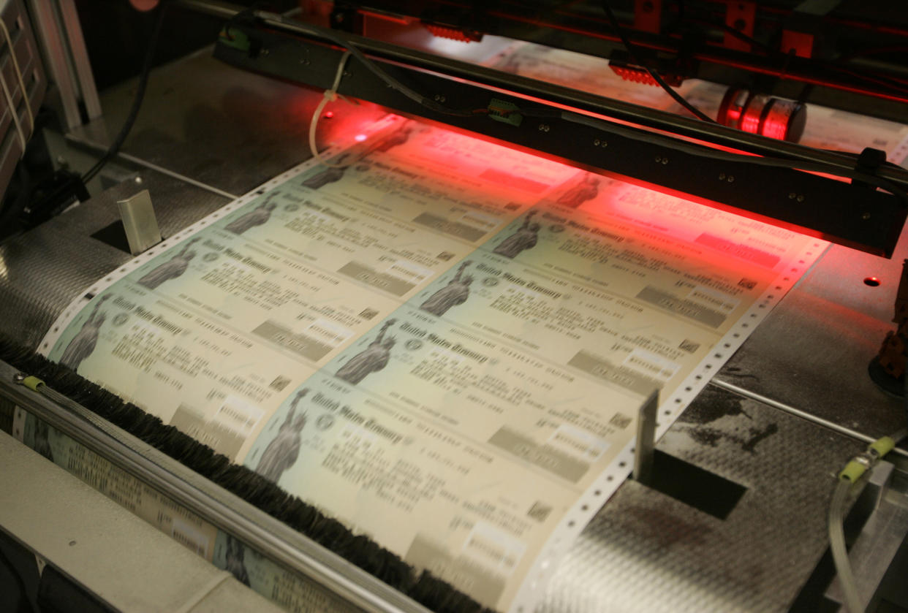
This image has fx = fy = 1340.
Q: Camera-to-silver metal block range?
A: 111.3 cm
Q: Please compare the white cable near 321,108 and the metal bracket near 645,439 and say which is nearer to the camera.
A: the metal bracket
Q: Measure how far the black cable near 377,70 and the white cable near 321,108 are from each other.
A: 8.3 cm
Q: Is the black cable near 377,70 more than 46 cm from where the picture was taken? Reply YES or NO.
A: YES
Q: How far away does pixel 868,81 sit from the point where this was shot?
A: 109.7 cm
